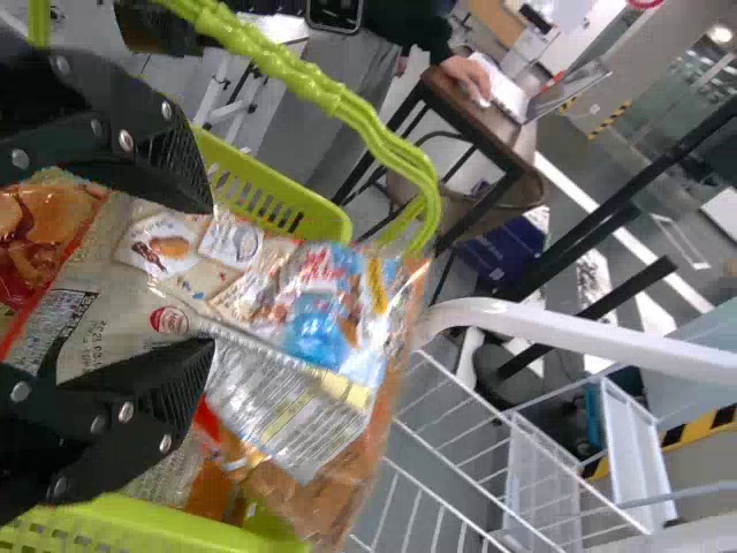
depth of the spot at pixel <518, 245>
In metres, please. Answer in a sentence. Measured from the camera, the spot at pixel <518, 245> is 2.444 metres away.
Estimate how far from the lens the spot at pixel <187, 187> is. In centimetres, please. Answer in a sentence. In camera coordinates, the spot at pixel <187, 187> has a depth of 16.0 centimetres.
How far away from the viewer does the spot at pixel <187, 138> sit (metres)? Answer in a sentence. The estimated depth of the spot at pixel <187, 138> from the camera is 0.157 metres.
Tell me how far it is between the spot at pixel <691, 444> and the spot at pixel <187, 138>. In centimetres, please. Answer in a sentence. The spot at pixel <187, 138> lies at a distance from the spot at pixel <691, 444> of about 200.0 centimetres.
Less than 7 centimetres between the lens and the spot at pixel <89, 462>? nope
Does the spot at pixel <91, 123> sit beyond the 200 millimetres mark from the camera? nope
